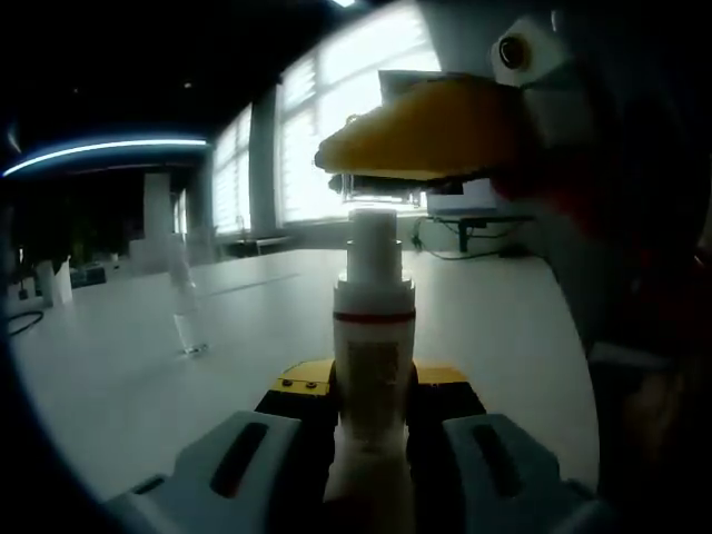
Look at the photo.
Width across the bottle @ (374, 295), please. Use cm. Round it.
3 cm

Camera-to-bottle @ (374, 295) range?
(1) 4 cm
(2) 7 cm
(2) 7 cm

